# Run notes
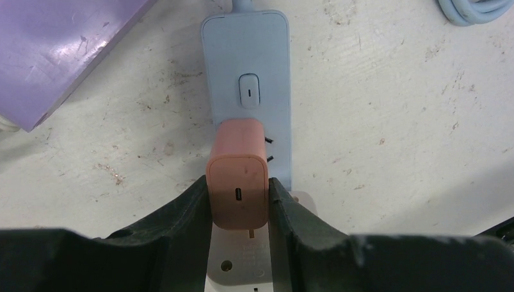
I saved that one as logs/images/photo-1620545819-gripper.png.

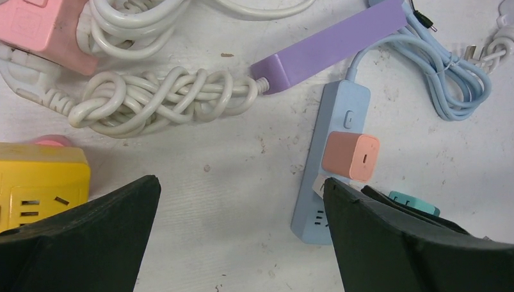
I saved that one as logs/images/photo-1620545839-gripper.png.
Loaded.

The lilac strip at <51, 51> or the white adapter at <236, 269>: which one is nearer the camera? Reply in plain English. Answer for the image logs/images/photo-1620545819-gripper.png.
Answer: Between the white adapter at <236, 269> and the lilac strip at <51, 51>, the nearer to the camera turns out to be the lilac strip.
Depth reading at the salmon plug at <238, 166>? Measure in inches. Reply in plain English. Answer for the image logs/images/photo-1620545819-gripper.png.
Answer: The salmon plug at <238, 166> sits 4.8 inches from the camera.
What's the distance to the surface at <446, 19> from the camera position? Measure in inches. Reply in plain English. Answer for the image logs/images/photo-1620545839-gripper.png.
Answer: The picture puts the surface at <446, 19> at a depth of 14.2 inches.
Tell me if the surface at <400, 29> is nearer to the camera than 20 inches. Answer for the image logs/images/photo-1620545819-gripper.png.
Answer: yes
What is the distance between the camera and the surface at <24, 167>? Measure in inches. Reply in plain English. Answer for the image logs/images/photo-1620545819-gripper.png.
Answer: The scene depth at the surface at <24, 167> is 6.2 inches.
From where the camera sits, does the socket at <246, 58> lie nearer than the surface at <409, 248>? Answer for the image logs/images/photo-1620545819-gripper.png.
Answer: no
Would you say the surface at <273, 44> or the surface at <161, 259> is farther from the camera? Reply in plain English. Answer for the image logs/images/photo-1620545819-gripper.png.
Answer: Of the pair the surface at <273, 44> and the surface at <161, 259>, the one farther out is the surface at <273, 44>.
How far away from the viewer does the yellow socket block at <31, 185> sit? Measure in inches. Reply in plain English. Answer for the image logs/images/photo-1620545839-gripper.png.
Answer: The yellow socket block at <31, 185> lies at roughly 5.7 inches from the camera.
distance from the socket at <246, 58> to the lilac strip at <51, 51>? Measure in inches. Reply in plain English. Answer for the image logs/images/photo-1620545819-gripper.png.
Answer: Between the socket at <246, 58> and the lilac strip at <51, 51>, the distance is 3.2 inches.
